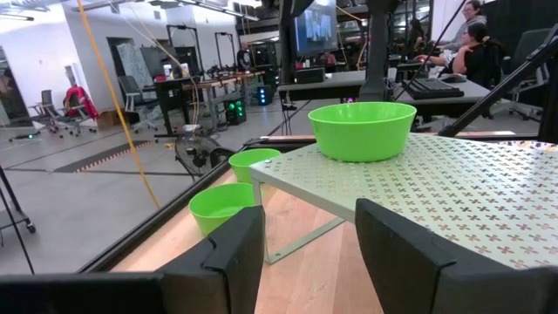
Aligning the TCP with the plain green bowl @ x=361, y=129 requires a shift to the right.
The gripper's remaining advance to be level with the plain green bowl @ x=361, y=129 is eighteen centimetres.
